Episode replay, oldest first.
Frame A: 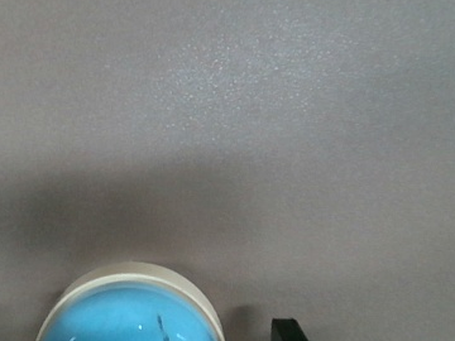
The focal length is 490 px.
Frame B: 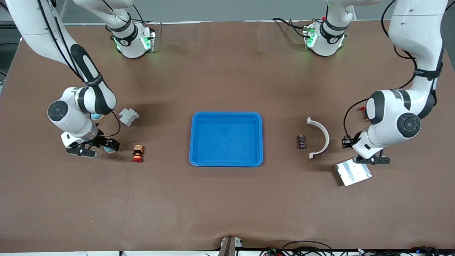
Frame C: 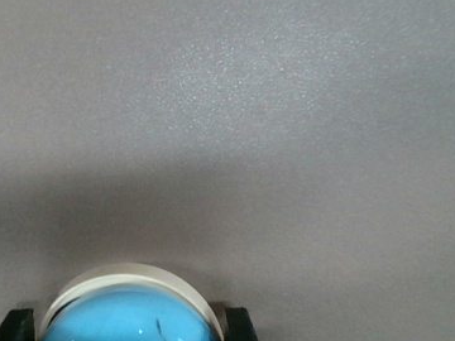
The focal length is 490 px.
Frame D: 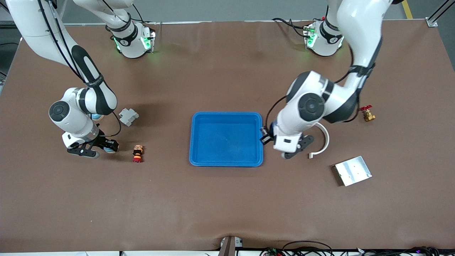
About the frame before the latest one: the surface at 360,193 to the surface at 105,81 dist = 9.2 cm.
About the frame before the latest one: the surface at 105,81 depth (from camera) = 15.6 cm.
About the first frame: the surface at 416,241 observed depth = 17.7 cm.
